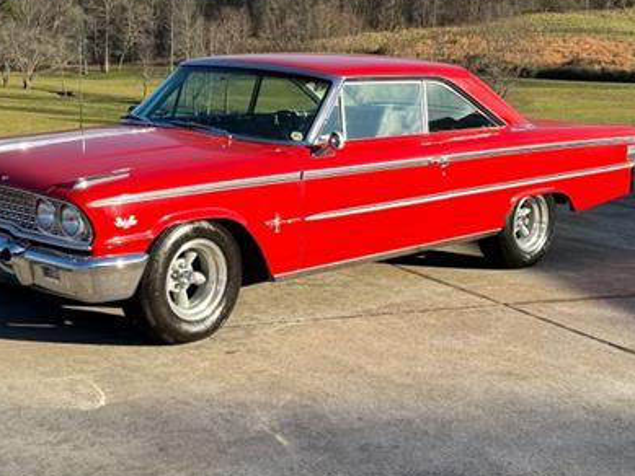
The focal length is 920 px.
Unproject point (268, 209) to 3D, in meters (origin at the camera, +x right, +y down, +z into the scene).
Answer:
(-0.27, -0.16, 5.13)

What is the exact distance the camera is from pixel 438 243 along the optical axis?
20.4 ft

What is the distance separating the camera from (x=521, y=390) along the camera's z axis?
454 cm

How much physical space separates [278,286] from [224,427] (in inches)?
99.2

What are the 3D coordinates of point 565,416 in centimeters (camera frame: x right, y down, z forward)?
(111, 80, 424)

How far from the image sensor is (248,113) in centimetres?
583

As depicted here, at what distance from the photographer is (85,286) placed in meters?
4.47

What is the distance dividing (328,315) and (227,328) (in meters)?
0.69

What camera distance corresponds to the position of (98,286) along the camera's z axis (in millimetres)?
4480

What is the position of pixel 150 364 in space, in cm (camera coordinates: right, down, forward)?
(-84, 64, 466)

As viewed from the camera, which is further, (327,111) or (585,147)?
(585,147)

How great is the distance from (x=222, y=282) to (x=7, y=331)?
1236mm

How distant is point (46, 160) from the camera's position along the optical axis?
15.9 feet

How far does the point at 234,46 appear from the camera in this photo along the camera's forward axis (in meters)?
67.0

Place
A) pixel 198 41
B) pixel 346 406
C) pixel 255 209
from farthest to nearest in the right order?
1. pixel 198 41
2. pixel 255 209
3. pixel 346 406

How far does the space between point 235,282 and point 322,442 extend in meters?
1.48

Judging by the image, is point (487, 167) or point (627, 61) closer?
point (487, 167)

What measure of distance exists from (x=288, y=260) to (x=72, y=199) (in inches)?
55.1

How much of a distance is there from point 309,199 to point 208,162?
706mm

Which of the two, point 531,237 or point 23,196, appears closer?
point 23,196

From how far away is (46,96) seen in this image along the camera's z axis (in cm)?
5949

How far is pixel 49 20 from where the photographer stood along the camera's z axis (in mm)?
74054

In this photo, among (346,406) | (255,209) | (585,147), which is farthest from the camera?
(585,147)
